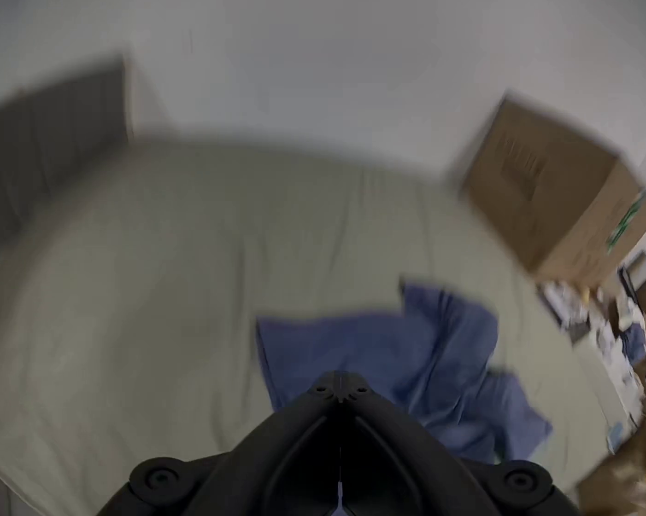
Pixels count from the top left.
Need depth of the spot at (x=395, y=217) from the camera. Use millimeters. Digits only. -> 667
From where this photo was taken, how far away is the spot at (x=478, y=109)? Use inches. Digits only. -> 32.6
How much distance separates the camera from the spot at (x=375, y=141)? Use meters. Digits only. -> 0.959
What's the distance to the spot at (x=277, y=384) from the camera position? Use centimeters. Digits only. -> 31.1
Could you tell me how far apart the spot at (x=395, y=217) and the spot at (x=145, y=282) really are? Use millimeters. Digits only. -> 586
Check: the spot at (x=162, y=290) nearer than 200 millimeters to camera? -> no
